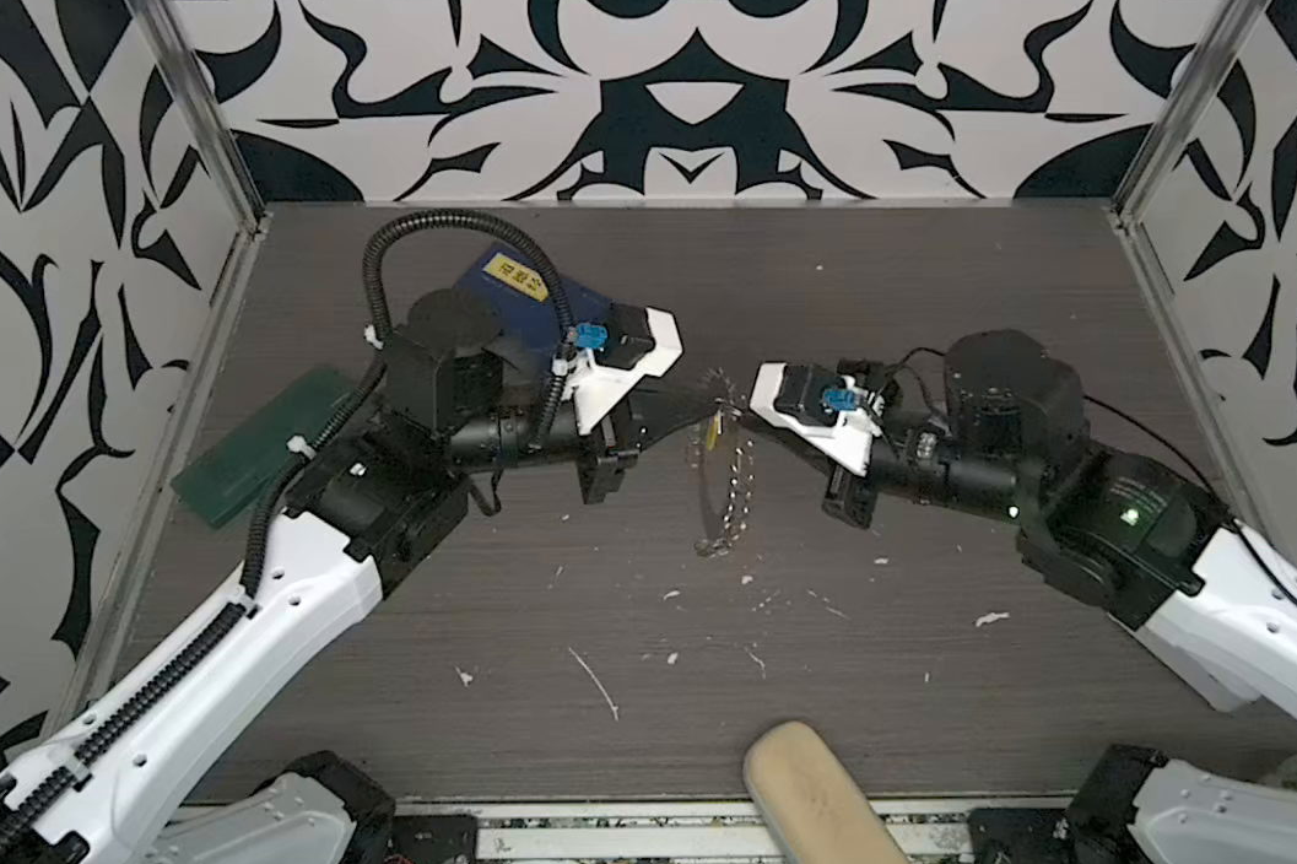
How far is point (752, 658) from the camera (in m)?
0.864
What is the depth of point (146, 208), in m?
1.042
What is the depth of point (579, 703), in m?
0.844
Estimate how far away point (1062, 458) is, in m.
0.516
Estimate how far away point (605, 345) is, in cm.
55.1
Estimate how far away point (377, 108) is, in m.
1.143
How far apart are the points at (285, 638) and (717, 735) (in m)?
0.479
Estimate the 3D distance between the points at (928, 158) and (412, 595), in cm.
82.1
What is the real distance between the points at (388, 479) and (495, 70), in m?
0.688
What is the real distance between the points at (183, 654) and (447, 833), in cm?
42.0
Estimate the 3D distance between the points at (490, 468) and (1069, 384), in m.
0.347
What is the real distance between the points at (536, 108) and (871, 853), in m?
0.856
